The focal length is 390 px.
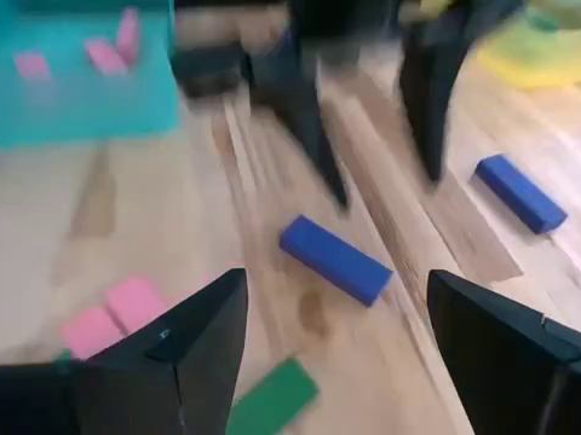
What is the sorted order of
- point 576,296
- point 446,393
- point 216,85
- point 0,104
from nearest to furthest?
1. point 216,85
2. point 446,393
3. point 576,296
4. point 0,104

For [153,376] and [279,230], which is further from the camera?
[279,230]

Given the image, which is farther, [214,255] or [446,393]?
[214,255]

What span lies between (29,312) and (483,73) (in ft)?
1.593

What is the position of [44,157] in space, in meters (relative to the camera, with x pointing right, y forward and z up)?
(-0.197, 0.325, 0.048)

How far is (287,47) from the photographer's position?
188mm

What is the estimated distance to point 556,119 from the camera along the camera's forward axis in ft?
1.277

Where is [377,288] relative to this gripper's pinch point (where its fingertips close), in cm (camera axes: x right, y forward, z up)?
(3.7, 13.0, -2.5)

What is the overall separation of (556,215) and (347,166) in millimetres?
163

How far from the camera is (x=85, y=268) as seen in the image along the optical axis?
258mm

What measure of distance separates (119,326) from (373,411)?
0.145 m

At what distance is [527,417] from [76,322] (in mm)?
219

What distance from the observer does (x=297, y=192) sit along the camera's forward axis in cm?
30.8

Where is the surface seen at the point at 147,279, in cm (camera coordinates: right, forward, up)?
(-9.0, 25.3, -3.9)

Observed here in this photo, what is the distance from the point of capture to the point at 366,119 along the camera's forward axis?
14.75 inches

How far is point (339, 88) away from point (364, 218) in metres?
0.177

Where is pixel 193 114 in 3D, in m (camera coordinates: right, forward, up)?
(-0.090, 0.370, 0.096)

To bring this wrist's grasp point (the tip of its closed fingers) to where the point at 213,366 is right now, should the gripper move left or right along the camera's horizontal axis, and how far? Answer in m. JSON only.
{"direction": "left", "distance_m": 0.031}

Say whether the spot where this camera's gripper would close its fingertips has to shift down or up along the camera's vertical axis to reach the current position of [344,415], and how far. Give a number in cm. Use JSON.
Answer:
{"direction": "down", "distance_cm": 8.5}

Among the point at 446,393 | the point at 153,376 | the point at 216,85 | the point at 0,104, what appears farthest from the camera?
the point at 0,104

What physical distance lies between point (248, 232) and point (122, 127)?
149 mm

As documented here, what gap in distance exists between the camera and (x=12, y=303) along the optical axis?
241 millimetres

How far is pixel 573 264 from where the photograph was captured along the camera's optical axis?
271mm

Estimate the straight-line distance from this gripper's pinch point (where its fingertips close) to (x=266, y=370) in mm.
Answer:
132

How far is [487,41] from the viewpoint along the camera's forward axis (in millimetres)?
442

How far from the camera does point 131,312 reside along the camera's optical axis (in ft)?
0.723

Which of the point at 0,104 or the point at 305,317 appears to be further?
the point at 0,104
